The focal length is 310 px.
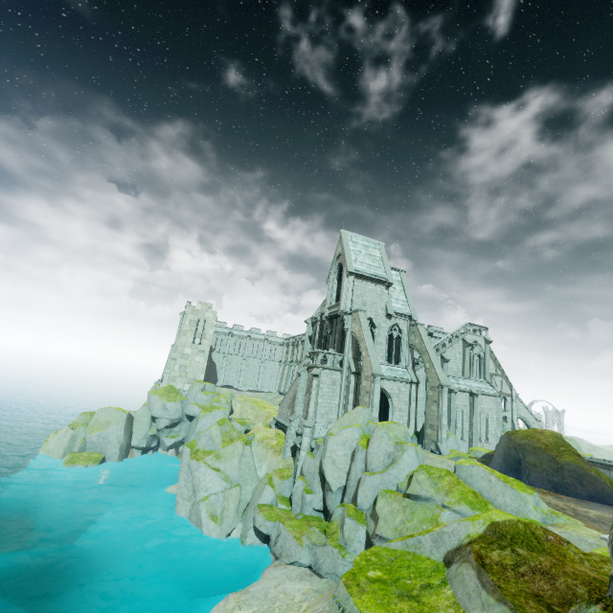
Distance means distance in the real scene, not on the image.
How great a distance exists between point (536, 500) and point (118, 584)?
24.7 m

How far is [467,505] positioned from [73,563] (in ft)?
88.9

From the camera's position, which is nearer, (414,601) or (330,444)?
(414,601)

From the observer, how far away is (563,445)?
66.5 ft

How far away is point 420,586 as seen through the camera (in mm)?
5285

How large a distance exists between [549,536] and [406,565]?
8.56ft

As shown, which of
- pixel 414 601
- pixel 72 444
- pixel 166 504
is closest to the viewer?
pixel 414 601

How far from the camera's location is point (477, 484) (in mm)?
14750

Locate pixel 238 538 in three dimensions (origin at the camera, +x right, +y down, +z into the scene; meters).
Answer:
(-5.03, 17.29, 22.81)

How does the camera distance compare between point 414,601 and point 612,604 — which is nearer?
point 612,604

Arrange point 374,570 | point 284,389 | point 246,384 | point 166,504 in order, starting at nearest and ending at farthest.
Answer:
point 374,570, point 166,504, point 284,389, point 246,384

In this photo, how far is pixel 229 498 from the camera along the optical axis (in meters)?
24.2

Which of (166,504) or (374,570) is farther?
(166,504)

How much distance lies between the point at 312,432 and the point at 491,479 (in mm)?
15210

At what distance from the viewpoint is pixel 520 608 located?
4.13m

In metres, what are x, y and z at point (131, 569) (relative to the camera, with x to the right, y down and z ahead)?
(-11.64, 17.50, 20.41)

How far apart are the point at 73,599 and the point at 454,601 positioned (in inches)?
1008

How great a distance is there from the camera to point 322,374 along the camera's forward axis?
2855 centimetres

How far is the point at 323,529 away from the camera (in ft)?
62.7

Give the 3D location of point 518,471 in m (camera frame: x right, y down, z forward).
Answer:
(14.18, 11.04, 20.48)

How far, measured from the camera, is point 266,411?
4312 cm

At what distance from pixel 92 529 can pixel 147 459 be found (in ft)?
46.6

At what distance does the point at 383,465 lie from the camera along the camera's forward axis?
1822cm
